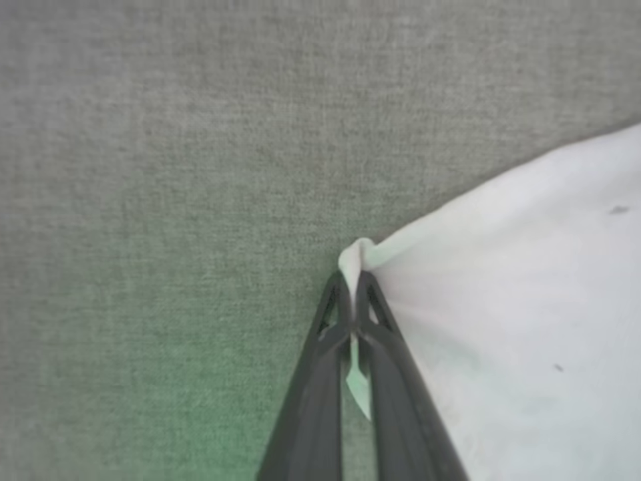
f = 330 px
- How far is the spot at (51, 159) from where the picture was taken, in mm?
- 98 millimetres.
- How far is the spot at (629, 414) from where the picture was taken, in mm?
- 101 millimetres.
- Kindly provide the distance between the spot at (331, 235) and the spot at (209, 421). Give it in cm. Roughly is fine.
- 7 centimetres.
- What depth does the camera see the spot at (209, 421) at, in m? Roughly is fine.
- 0.11 metres.
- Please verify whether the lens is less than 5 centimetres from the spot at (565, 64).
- Nope.
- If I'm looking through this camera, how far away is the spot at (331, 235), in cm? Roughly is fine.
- 10 centimetres.
